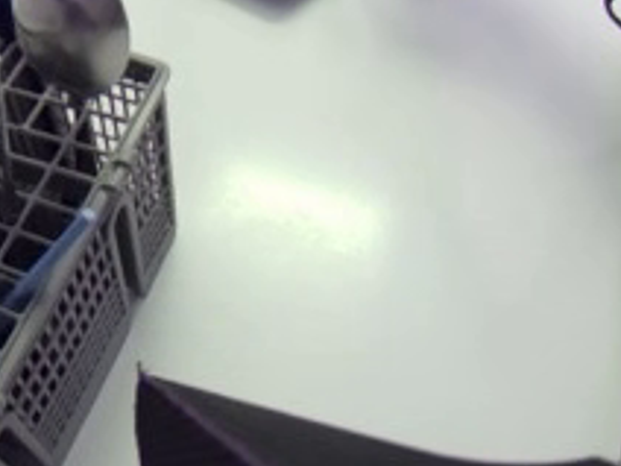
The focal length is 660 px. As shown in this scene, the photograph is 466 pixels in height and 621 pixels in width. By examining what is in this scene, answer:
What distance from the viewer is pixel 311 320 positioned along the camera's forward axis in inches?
13.44

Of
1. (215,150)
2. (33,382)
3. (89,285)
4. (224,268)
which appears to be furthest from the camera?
(215,150)

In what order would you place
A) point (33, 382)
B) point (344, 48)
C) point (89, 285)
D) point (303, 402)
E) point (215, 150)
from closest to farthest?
point (33, 382) < point (89, 285) < point (303, 402) < point (215, 150) < point (344, 48)

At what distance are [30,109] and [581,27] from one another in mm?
446

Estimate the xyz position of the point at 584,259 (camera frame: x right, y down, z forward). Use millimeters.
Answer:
(172, 16, 385)

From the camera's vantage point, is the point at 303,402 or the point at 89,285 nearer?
the point at 89,285

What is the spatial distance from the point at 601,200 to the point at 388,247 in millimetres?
161

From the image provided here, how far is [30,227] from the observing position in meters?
0.219

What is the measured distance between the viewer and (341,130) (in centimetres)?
41.1

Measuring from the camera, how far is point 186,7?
18.10 inches

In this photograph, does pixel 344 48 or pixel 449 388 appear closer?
pixel 449 388

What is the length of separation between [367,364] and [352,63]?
0.208m

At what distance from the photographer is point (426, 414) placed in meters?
0.324

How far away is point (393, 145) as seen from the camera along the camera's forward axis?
0.409 metres

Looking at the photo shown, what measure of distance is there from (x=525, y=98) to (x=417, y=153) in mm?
107

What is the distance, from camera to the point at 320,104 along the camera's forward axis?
0.421 m

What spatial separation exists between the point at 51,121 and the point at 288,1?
27.6cm

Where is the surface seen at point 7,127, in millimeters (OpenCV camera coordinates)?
(-114, -41, 231)

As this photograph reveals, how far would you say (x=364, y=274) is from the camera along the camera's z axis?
1.182 ft

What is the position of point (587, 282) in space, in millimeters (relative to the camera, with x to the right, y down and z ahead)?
(171, 29, 376)

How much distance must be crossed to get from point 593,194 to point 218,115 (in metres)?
0.252

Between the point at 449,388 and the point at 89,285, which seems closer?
the point at 89,285

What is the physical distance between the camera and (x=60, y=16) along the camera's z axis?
7.05 inches
